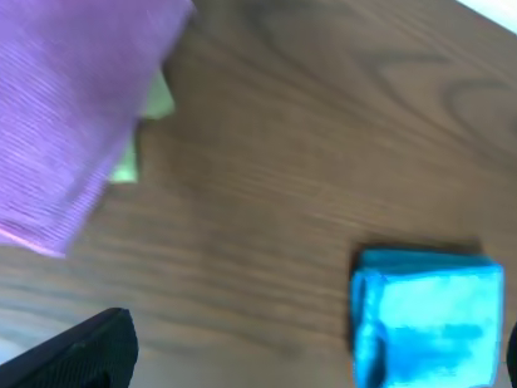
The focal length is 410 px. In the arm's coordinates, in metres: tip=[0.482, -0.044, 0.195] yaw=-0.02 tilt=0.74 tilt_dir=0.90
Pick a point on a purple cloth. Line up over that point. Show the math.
Purple cloth: pixel (45, 35)
Where the gripper would land: (170, 264)
Gap right in the picture ≈ -0.070 m
Gap up in the picture ≈ 0.104 m
Picture right, in the arm's axes = (cos(yaw), sin(yaw)) = (cos(-0.02), sin(-0.02)) = (1.000, -0.020)
Picture up, in the arm's axes = (-sin(yaw), cos(yaw)) = (0.020, 1.000)
Move = gap right × picture right + gap up × picture up = -0.070 × (1.000, -0.020) + 0.104 × (0.020, 1.000) = (-0.068, 0.105) m
Target = tip + move = (0.482, -0.044) + (-0.068, 0.105) = (0.414, 0.061) m
Length of the move = √((-0.068)² + 0.105²) = 0.125 m
Lined up before moving (within 0.02 m)? 0.125 ≥ 0.02, so no
